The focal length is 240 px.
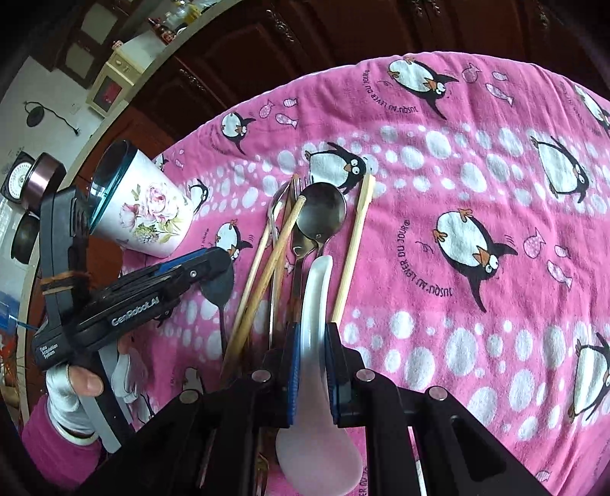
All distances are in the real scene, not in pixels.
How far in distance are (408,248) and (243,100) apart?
92.3cm

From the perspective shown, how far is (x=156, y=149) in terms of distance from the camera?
0.85m

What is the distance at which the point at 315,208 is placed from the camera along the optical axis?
162 mm

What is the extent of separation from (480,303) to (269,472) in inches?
6.64

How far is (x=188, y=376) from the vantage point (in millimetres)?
177

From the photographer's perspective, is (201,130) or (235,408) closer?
(235,408)

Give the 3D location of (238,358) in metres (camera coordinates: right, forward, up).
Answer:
(-0.050, 0.157, -0.063)

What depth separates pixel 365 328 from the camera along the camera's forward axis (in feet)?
0.42

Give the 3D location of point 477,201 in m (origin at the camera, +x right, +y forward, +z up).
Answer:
(0.108, 0.116, 0.044)

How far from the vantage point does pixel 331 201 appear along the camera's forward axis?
159 mm

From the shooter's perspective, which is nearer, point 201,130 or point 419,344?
point 419,344

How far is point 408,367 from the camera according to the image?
0.359 feet

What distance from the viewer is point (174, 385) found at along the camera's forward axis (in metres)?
0.18

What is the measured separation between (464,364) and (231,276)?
0.18 m

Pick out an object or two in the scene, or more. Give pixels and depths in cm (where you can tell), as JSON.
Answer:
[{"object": "floral white cup", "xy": [141, 213], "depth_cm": 20.3}, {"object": "pink penguin-print cloth", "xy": [476, 183], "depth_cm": 11.8}, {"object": "large metal spoon", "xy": [319, 217], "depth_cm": 16.1}, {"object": "fork", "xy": [296, 187]}, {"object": "white ceramic spoon", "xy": [313, 328], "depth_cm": 12.4}]

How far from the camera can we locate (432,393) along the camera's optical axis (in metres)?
0.07

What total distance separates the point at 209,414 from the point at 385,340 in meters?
0.10

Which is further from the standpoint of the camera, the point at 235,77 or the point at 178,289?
the point at 235,77
